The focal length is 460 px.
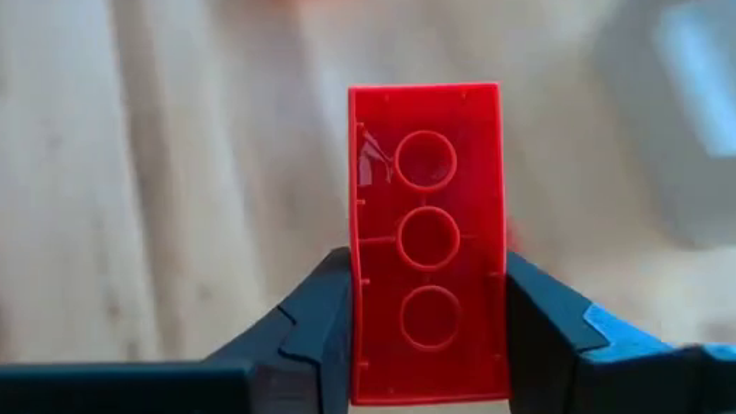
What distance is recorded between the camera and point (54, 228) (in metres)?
0.194

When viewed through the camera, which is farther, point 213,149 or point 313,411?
point 213,149

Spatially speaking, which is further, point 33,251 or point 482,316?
point 33,251

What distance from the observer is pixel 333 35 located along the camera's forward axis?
0.225 metres

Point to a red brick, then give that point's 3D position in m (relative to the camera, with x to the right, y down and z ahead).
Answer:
(427, 240), at (0.012, 0.007, 0.093)

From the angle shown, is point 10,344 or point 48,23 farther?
point 48,23

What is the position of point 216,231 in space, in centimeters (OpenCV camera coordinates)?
(-6.6, 1.1, 19.9)

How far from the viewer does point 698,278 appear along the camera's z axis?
0.698 feet

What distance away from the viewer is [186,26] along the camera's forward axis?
0.721ft

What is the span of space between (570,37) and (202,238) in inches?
8.27

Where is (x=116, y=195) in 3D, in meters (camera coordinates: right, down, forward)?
(-0.109, -0.005, 0.199)

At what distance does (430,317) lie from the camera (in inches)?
3.59

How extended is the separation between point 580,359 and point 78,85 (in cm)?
23.2

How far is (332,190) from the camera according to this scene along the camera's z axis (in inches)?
8.17

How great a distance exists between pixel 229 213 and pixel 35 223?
3.15 inches

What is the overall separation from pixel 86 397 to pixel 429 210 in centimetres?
6.6

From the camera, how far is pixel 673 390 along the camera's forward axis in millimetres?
45

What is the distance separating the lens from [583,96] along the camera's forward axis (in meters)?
0.229
